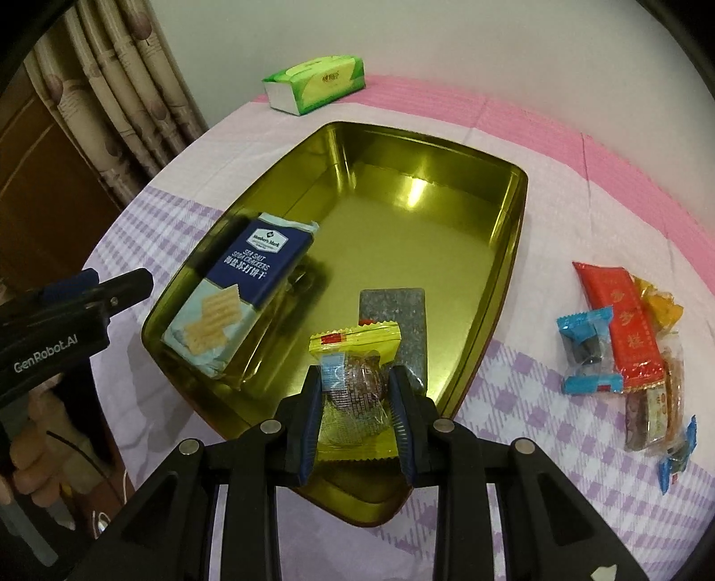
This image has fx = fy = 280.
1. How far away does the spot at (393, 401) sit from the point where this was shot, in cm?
10.3 centimetres
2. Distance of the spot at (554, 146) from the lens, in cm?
26.2 centimetres
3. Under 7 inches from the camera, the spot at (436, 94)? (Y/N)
N
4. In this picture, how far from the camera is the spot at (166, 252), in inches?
10.2 inches
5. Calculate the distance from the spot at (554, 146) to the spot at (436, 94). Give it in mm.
210 millimetres
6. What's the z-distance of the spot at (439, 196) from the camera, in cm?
23.2 centimetres
